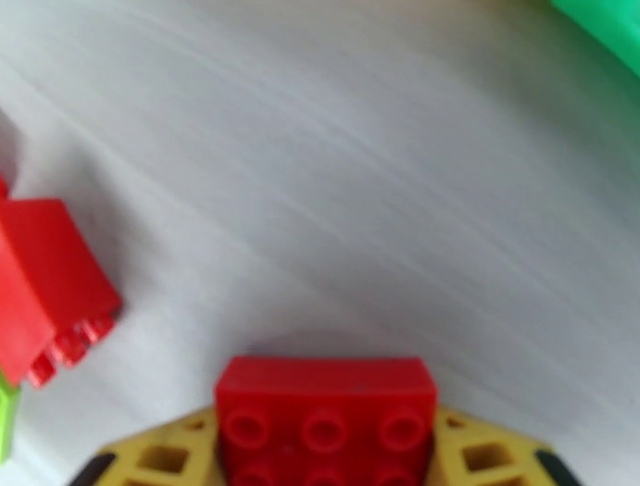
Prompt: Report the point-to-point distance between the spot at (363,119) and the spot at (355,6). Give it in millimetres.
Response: 32

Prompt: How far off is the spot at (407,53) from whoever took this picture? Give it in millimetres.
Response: 88

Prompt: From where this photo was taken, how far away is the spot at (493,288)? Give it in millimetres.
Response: 93

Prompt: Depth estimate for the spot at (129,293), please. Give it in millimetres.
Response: 98

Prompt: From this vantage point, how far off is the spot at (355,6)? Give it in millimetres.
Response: 87

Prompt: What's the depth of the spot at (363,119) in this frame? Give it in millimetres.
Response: 90

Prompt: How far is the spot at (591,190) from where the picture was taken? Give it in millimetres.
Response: 88

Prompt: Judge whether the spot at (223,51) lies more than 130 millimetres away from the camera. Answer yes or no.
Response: no

